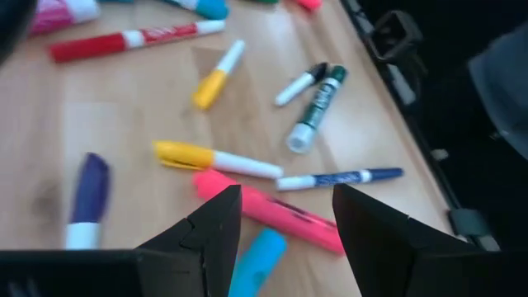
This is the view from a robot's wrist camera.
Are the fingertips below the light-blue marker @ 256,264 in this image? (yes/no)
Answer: no
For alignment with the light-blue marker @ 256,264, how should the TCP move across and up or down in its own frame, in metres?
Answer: left 0.015 m; down 0.056 m
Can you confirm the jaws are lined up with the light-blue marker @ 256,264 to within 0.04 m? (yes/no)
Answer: no
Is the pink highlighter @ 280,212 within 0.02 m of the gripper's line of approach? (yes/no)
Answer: no
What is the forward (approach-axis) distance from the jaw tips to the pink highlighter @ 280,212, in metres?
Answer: 0.050 m
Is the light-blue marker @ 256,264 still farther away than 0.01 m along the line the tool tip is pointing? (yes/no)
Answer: yes
